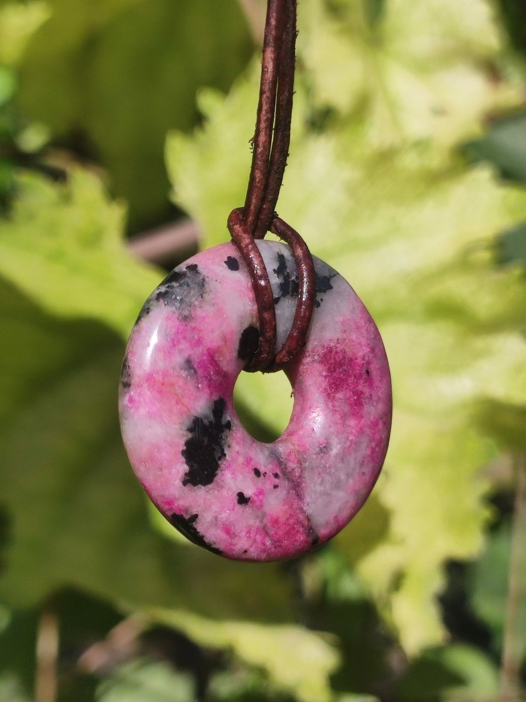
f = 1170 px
**Question:** So how far away from us is the stone donut pendant at x=207, y=420 in this picture?
**Answer:** Roughly 0.112 m

**Question:** What is the distance between the camera and the spot at x=245, y=319?
**Answer:** Roughly 0.115 m

**Question:** What's the depth of the spot at x=330, y=405 in this frame?
**Answer:** Roughly 0.117 m

**Question:** Distance of the spot at x=357, y=341 from the lens?
**Answer:** Roughly 0.119 m

**Question:** How far away from the viewer does the spot at x=218, y=365 sit?
**Answer:** Roughly 0.114 m

